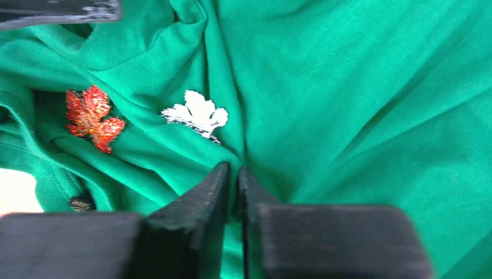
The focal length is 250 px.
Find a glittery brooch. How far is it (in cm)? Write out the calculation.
Pixel: (87, 104)
Endpoints: (66, 99), (120, 131)
Apparent span = sqrt((120 - 66)^2 + (131 - 99)^2) = 63 px
Real span: about 4.1 cm
Depth = focal length * real span / apparent span = 250 * 4.1 / 63 = 16.3 cm
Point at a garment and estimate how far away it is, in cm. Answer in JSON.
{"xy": [349, 81], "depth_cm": 13.0}
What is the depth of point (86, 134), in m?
0.161
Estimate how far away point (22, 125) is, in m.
0.141
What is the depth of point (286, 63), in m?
0.134
